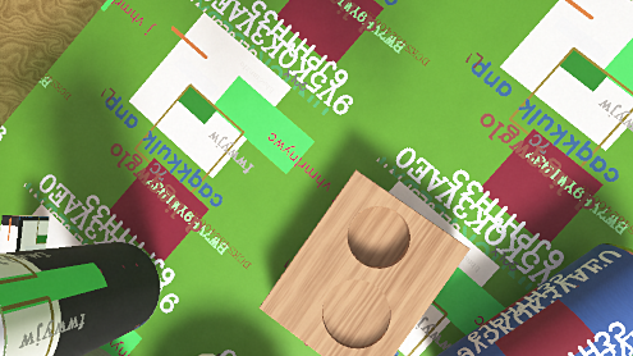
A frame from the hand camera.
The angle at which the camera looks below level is 80°.
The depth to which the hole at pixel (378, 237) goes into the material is 0.01 m.
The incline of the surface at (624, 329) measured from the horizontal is 5°.
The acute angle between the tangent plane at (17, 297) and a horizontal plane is 90°.
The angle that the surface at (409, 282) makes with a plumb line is 90°.
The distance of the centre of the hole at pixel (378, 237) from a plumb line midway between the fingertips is 0.05 m.
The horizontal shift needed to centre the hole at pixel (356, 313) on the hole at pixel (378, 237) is 0.05 m.
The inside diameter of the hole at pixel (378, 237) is 0.04 m.
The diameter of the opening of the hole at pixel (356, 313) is 0.04 m.
